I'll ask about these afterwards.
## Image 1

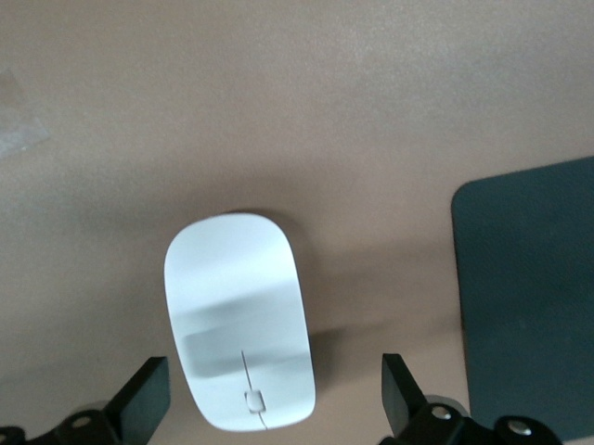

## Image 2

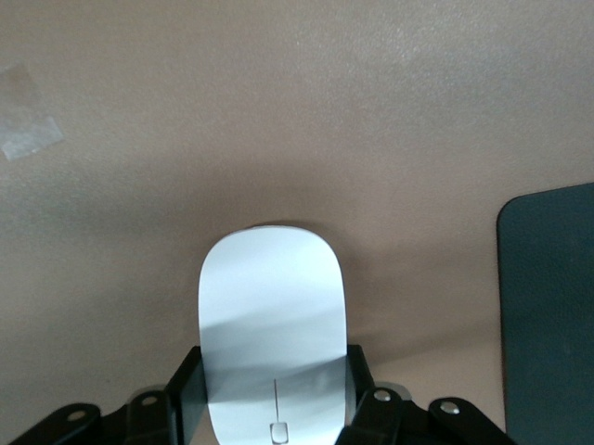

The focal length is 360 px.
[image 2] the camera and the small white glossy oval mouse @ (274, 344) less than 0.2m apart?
Yep.
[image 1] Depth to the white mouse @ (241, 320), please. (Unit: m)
0.15m.
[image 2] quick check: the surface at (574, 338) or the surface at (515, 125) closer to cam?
The surface at (515, 125).
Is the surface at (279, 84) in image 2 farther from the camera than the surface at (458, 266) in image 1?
Nope.
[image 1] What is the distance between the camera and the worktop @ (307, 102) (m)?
0.15m.
